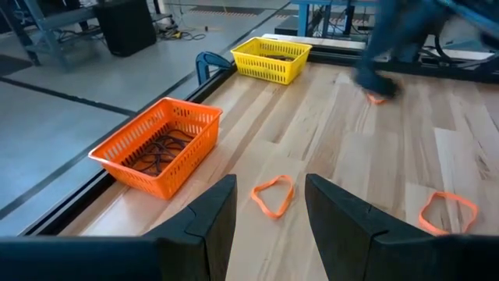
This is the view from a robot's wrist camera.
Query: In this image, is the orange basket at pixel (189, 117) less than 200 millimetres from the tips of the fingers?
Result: No
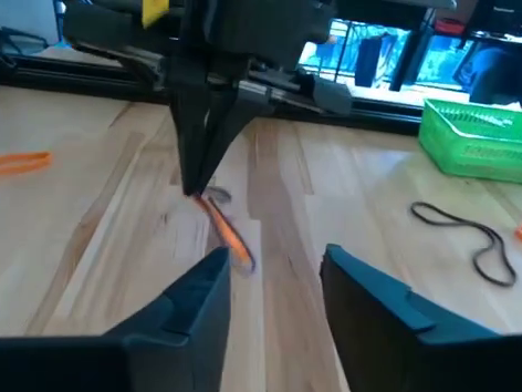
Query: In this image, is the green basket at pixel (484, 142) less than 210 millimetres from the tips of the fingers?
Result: No
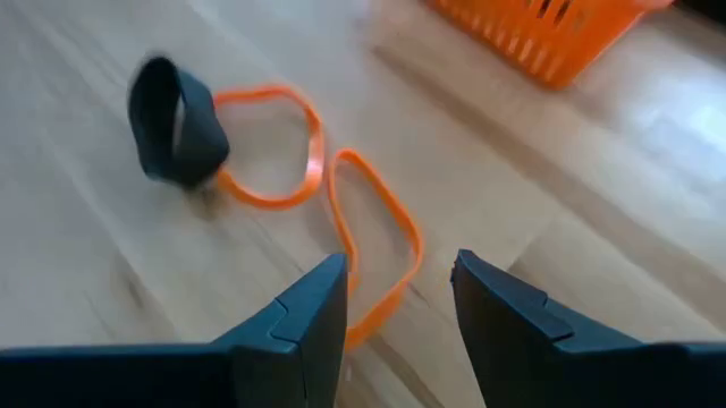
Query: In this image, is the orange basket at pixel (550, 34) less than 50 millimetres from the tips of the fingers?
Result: No
